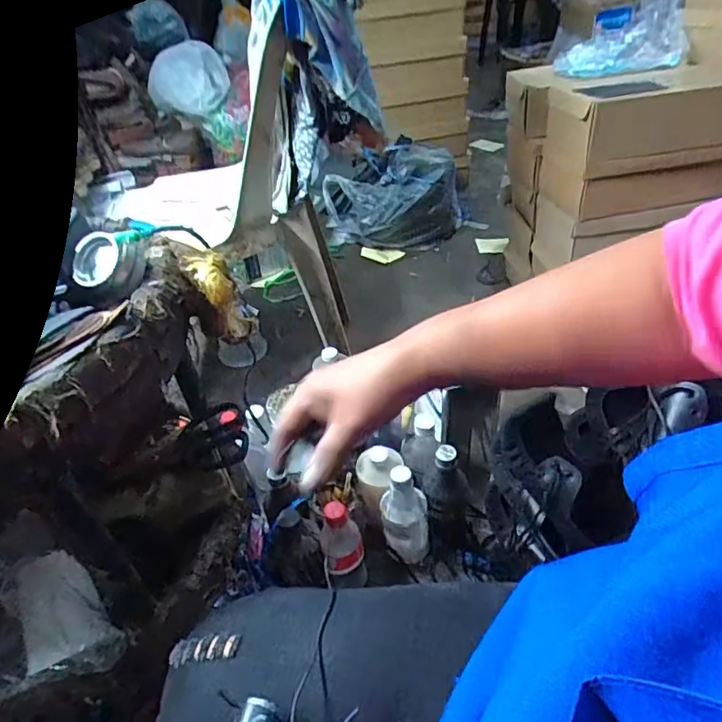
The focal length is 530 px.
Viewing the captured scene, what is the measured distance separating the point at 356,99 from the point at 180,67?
0.989 metres

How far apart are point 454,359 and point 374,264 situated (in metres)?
1.220

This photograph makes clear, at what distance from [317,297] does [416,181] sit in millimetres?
683

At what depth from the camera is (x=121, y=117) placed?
1.565 meters

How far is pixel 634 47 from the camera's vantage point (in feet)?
3.796

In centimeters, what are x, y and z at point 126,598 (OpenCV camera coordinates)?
(-21.0, 21.3, 47.2)

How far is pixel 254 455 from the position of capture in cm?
83.5

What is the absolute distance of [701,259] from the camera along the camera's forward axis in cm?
27.9

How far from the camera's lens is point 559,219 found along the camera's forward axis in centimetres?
102.5

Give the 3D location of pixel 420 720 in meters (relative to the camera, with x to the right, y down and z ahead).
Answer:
(0.032, 0.196, 0.287)

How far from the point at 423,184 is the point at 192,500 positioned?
48.02 inches

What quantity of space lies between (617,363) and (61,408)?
0.362 m

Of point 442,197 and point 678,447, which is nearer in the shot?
point 678,447

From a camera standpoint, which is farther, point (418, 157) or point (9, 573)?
point (418, 157)

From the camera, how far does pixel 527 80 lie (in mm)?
1121

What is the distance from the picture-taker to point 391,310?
4.789ft

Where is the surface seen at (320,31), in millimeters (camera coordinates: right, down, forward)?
(-56, -451, 721)

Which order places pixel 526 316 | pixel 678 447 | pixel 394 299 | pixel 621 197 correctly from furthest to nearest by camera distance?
1. pixel 394 299
2. pixel 621 197
3. pixel 526 316
4. pixel 678 447

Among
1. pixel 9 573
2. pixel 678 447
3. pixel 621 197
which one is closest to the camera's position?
pixel 678 447

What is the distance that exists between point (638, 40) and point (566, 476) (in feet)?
3.581

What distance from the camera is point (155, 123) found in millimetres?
1602

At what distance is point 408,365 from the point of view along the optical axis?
361 millimetres

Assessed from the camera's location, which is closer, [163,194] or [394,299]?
[163,194]
